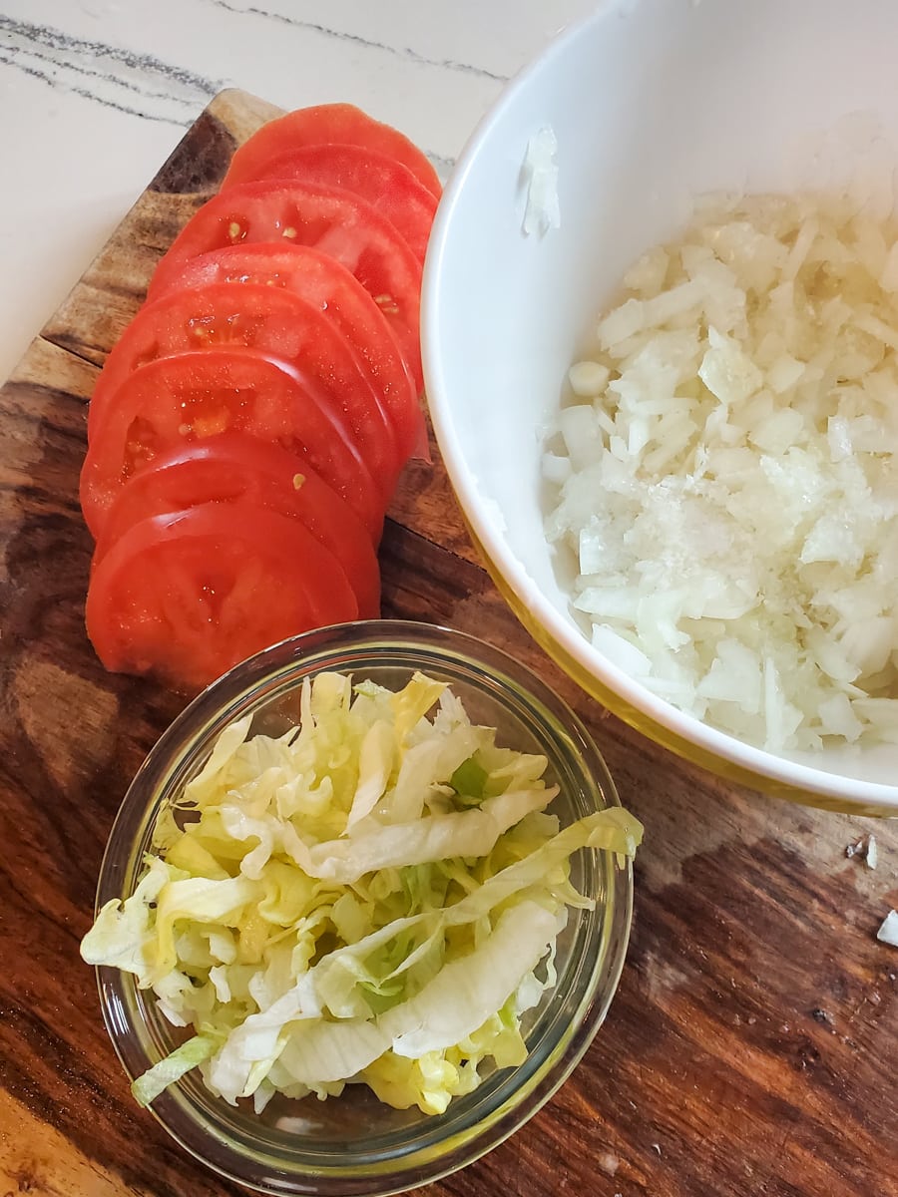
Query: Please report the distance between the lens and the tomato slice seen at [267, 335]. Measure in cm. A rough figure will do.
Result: 39
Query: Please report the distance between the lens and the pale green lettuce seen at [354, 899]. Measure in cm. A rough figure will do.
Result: 35
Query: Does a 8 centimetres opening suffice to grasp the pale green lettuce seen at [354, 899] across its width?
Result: No
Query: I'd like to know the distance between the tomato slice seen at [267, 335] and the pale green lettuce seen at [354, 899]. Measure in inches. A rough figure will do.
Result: 5
